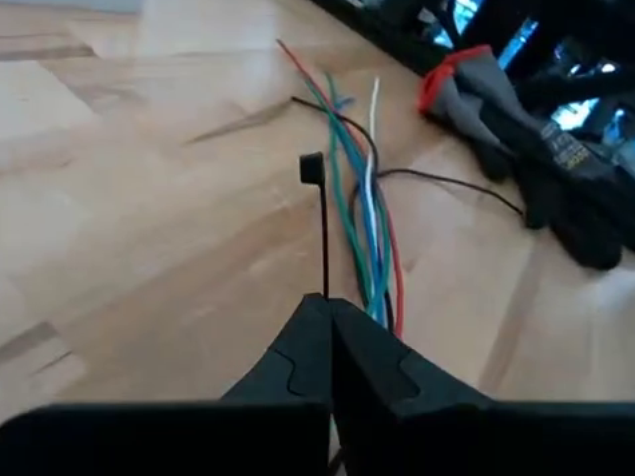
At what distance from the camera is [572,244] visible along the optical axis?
0.967 ft

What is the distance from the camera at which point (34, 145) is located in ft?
0.481

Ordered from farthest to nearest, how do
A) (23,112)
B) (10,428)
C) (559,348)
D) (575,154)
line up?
(575,154), (559,348), (23,112), (10,428)

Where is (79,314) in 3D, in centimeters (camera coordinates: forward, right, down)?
(11.2, -6.4, 2.1)

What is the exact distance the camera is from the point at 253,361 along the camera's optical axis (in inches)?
5.02

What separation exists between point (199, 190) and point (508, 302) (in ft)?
0.515

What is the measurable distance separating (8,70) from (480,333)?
0.741 ft

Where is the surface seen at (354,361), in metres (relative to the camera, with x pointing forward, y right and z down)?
(0.074, 0.006, 0.021)

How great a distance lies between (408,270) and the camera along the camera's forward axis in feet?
0.652

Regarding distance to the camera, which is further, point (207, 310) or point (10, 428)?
point (207, 310)

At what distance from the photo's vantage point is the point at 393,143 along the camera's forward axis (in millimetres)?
295

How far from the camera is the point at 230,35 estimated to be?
304 mm

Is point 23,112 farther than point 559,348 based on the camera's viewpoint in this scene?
No

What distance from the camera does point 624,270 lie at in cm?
31.9

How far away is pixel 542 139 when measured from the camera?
1.223 ft

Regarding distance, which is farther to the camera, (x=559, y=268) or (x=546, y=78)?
(x=546, y=78)

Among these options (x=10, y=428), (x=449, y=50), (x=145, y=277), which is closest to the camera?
(x=10, y=428)

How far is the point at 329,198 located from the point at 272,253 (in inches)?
2.26

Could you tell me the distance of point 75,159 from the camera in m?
0.151

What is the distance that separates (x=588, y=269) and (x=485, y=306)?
13.1cm

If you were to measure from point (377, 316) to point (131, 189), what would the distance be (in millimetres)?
102

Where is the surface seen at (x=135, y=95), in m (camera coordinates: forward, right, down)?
(0.197, -0.085, -0.067)
